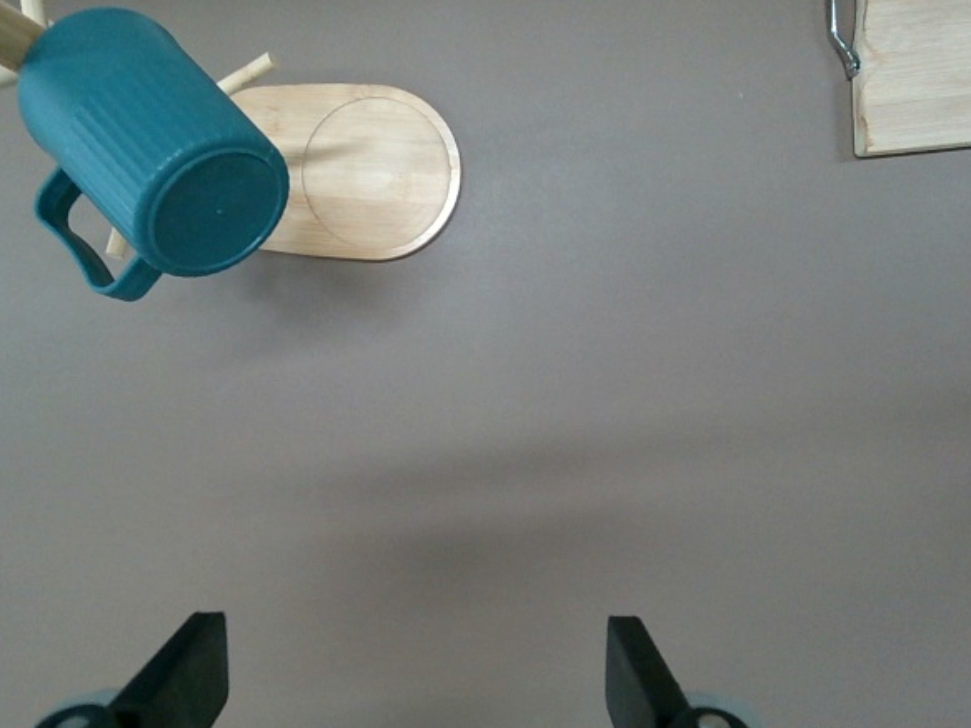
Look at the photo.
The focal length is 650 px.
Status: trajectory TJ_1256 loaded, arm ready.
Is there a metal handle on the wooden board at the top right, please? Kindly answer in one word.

Yes

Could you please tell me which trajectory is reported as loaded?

TJ_1256

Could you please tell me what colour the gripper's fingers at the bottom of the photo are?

Black

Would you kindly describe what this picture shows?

A teal mug hangs on a wooden stand with an oval-ended base on a plain grey surface, with part of a wooden board with a metal handle at the top right and two gripper fingers at the bottom.

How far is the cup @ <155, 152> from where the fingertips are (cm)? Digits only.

20.8

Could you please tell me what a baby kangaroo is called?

A baby kangaroo is called a joey.

